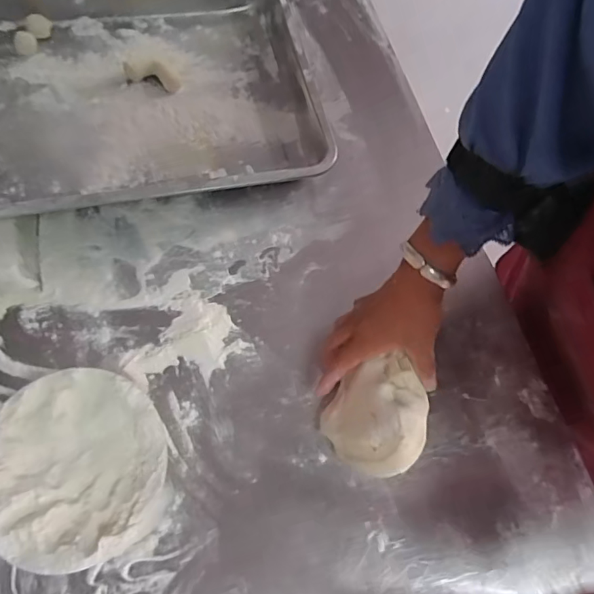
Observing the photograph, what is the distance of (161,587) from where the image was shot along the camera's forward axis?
0.455 m

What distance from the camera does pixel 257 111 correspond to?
2.135 ft

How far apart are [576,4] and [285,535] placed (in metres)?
0.467

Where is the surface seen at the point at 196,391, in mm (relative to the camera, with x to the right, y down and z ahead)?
(-108, 102, 521)

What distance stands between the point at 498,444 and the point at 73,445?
1.371ft

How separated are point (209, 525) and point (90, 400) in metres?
0.168

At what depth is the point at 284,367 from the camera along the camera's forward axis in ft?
1.739

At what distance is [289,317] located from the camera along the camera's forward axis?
1.811 ft

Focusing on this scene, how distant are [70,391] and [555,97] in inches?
18.20

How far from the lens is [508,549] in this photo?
0.461 meters

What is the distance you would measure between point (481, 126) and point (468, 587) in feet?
1.334

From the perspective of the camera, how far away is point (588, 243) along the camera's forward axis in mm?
395

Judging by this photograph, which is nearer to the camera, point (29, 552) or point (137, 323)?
point (29, 552)

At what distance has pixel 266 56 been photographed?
27.05 inches

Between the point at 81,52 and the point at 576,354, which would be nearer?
the point at 576,354

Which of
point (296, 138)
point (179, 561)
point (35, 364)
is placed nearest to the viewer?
point (179, 561)

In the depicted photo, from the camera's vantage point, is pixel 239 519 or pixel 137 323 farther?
pixel 137 323

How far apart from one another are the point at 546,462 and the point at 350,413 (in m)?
0.210

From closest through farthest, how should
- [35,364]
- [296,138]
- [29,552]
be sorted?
[29,552] < [35,364] < [296,138]

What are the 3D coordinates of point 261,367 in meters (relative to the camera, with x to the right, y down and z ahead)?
(-0.039, 0.076, 0.530)

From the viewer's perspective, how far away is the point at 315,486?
1.593 feet

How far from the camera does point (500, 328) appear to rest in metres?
0.533

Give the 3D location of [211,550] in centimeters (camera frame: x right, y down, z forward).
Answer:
(-8.2, 24.3, 46.6)
